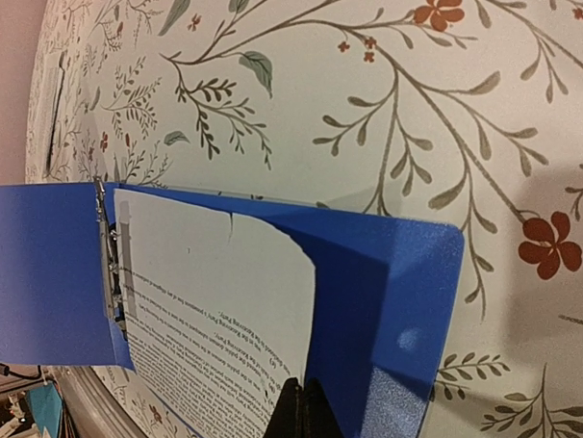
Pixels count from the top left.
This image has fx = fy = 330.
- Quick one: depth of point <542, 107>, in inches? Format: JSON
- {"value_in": 2.6}
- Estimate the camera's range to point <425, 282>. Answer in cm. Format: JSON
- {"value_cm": 9.1}
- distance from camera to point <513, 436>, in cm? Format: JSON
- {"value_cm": 7.3}
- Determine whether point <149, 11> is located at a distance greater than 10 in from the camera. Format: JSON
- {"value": false}
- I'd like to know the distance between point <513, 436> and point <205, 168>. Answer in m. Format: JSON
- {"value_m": 0.165}
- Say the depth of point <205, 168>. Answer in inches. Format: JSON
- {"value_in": 5.9}
